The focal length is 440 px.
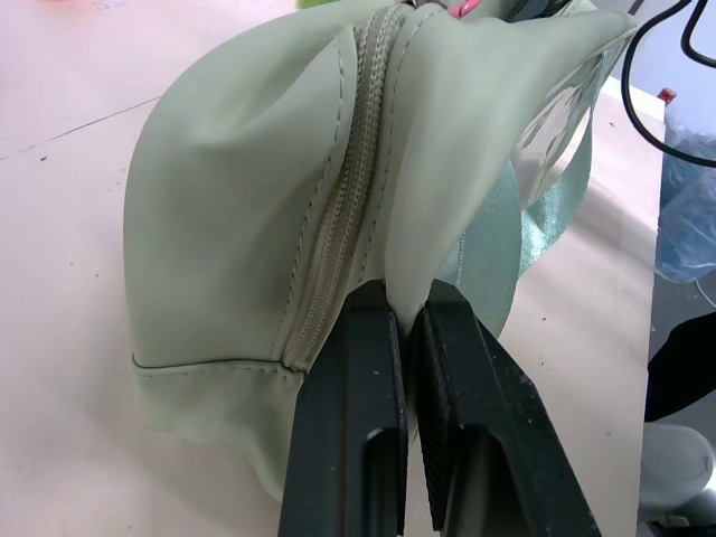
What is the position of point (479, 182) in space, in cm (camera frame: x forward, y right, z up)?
(7.7, 2.0, 1.5)

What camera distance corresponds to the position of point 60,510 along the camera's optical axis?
150 mm

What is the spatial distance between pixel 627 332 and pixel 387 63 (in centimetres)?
27.2

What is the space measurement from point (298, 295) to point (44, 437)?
0.426 feet

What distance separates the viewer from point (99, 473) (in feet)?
0.524

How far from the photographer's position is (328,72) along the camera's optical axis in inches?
3.46

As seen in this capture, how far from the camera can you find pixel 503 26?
0.311 feet

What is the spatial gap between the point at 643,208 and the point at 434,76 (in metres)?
0.403

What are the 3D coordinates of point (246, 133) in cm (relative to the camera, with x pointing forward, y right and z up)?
(9.2, -2.4, 2.8)

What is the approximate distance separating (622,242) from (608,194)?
6.8 centimetres

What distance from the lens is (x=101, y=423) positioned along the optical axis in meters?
0.170

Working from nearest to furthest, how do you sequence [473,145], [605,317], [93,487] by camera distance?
1. [473,145]
2. [93,487]
3. [605,317]

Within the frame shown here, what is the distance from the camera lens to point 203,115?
0.097m

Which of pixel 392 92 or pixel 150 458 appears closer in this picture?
pixel 392 92

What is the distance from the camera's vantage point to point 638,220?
0.387m

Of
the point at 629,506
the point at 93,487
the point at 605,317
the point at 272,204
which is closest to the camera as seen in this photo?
the point at 272,204

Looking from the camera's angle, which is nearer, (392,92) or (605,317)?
(392,92)

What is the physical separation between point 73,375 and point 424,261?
0.562ft

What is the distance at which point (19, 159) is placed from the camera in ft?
0.817

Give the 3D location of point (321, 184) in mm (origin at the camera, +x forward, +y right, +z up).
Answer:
(96, -9, 18)

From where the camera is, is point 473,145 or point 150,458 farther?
point 150,458

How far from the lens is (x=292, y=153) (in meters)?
0.092
